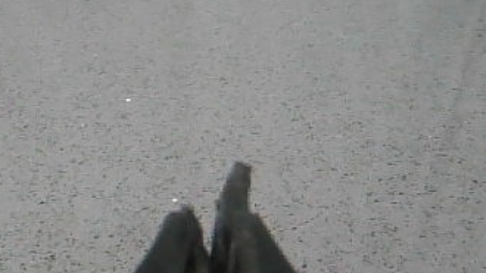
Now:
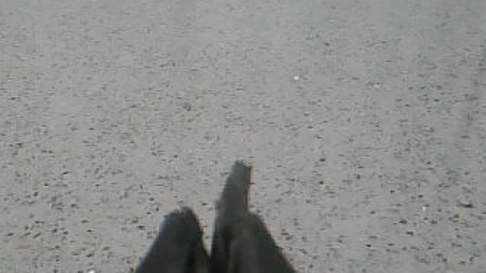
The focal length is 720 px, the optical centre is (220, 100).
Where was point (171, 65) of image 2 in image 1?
[172, 153]
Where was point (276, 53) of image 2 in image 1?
[263, 136]
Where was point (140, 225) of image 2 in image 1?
out of view
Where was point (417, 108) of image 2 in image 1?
[382, 200]
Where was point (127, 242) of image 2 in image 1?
out of view
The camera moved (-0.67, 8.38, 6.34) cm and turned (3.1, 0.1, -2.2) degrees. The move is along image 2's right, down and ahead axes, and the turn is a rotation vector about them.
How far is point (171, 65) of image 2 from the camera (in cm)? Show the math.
Same point in image 1: (172, 153)
Lens distortion: small
Corrected for the turn = (172, 153) rotated by (-3.1, -0.1, 2.2) degrees = (168, 190)
Disparity in y = 190 - 65 = 125 px
Pixels from centre = 190 - 100 = 90 px
Depth = (focal length * move down - pixels from centre * move ahead) / disparity = (720 * 8.38 - 90 * 6.34) / 125 = (6033.6 - 570.6) / 125 = 5463 / 125 = 43.7 cm
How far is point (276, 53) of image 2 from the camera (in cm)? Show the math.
Same point in image 1: (263, 136)
Lens distortion: small
Corrected for the turn = (263, 136) rotated by (-3.1, -0.1, 2.2) degrees = (260, 177)
Disparity in y = 177 - 53 = 124 px
Pixels from centre = 177 - 100 = 77 px
Depth = (focal length * move down - pixels from centre * move ahead) / disparity = (720 * 8.38 - 77 * 6.34) / 124 = (6033.6 - 488.18) / 124 = 5545.42 / 124 = 44.7 cm
